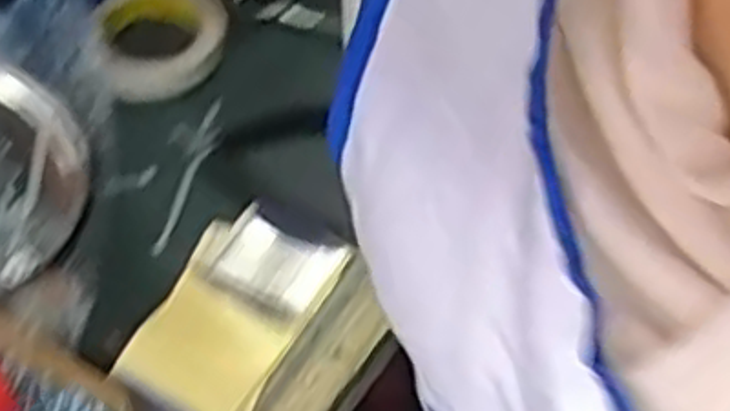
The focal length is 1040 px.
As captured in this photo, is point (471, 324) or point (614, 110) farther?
point (471, 324)

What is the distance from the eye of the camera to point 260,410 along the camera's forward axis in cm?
64.6

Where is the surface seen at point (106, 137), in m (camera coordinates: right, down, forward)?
(-0.189, -0.050, 0.752)

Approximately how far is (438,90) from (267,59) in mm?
591

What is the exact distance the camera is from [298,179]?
76.9cm

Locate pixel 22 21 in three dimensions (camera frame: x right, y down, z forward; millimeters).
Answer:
(-253, -137, 758)

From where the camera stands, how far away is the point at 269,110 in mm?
806

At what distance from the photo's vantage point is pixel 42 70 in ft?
2.527

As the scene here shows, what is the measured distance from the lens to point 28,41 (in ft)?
2.504

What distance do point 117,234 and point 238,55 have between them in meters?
0.199

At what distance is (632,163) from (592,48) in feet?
0.083

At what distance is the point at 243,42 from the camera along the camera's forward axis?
842mm

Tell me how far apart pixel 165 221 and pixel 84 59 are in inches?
5.99

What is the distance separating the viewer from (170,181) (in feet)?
2.480

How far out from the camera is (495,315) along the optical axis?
24.4 centimetres

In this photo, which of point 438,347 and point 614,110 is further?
point 438,347

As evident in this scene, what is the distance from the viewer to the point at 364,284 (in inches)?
27.94

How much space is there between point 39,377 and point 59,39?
275 millimetres

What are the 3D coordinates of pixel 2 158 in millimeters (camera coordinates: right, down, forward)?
(-262, -35, 734)

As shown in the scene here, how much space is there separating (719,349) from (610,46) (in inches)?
2.55
